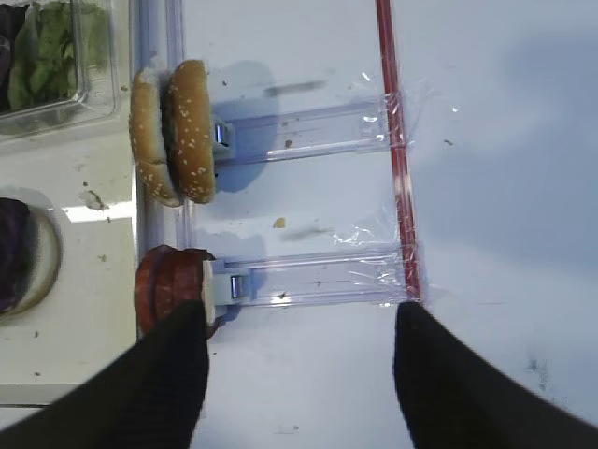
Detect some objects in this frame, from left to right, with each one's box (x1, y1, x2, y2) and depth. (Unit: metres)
1. clear plastic container: [0, 0, 119, 143]; 0.371 m
2. purple vegetable slice: [0, 198, 30, 312]; 0.344 m
3. sesame burger bun: [3, 207, 61, 316]; 0.355 m
4. green lettuce: [7, 1, 107, 110]; 0.364 m
5. sesame burger bun: [129, 68, 182, 208]; 0.261 m
6. clear plastic container: [132, 0, 417, 306]; 0.333 m
7. brown burger patty: [135, 245, 176, 333]; 0.284 m
8. sesame burger bun: [169, 60, 216, 204]; 0.267 m
9. brown burger patty: [173, 249, 215, 305]; 0.286 m

